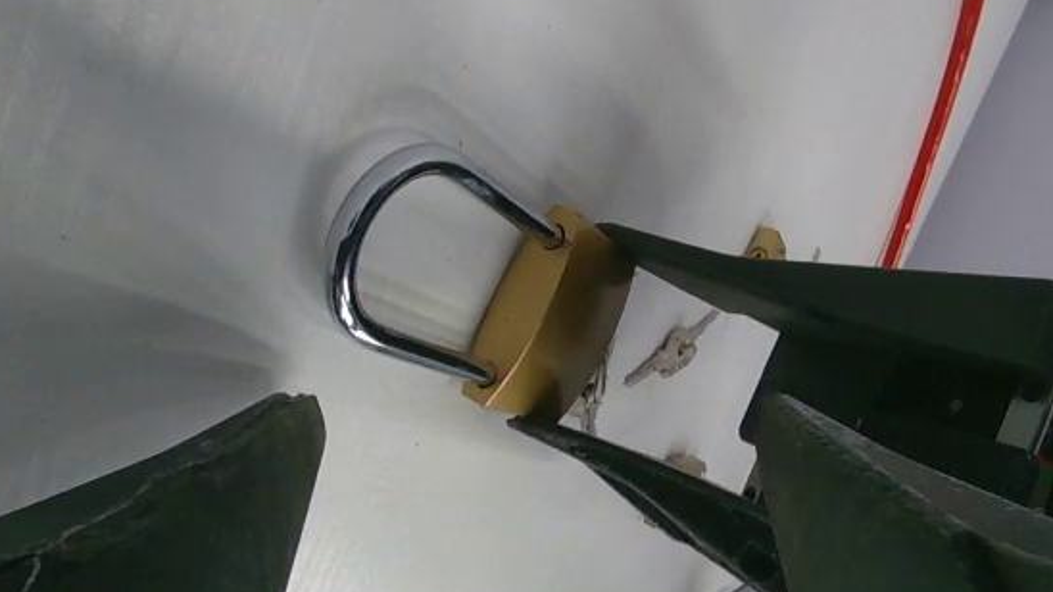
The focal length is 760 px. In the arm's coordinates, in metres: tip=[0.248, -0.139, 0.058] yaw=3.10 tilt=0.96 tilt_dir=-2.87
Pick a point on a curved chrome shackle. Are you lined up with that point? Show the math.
Curved chrome shackle: pixel (344, 256)
Going straight down, the gripper lands at: (393, 334)
Offset right in the picture ≈ -0.008 m
Offset up in the picture ≈ 0.024 m
Picture right, in the arm's axes = (cos(yaw), sin(yaw)) = (cos(3.10), sin(3.10)) = (-0.999, 0.042)
Picture up, in the arm's axes = (-sin(yaw), cos(yaw)) = (-0.042, -0.999)
Move = offset right * picture right + offset up * picture up = -0.008 * (-0.999, 0.042) + 0.024 * (-0.042, -0.999) = (0.007, -0.024) m
Goal = tip + move = (0.248, -0.139) + (0.007, -0.024) = (0.255, -0.163) m
Distance to move = sqrt(0.007^2 + (-0.024)^2) = 0.025 m
Lined up (within 0.02 m)? 0.025 >= 0.02, so no
